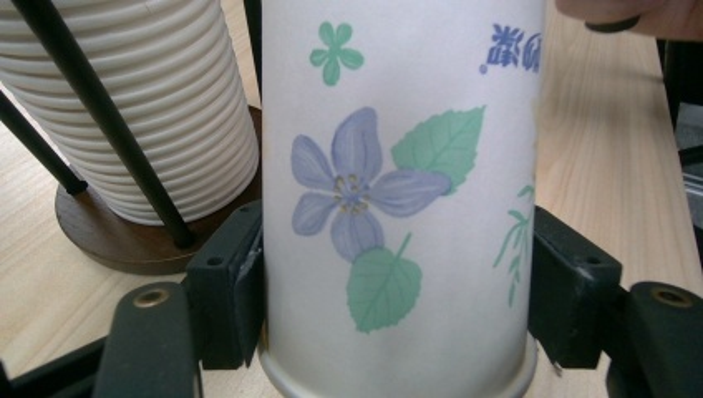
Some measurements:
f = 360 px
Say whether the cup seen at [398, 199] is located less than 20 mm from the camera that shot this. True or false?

False.

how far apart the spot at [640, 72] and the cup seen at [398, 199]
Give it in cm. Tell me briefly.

Between the spot at [640, 72] and the cup seen at [398, 199], the distance is 31.8 cm.

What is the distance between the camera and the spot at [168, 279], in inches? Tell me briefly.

The spot at [168, 279] sits 5.8 in from the camera.

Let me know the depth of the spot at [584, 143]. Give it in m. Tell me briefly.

The spot at [584, 143] is at a depth of 0.210 m.

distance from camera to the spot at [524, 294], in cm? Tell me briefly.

From the viewpoint of this photo, the spot at [524, 294] is 6.0 cm away.

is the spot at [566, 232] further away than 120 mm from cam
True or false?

False.

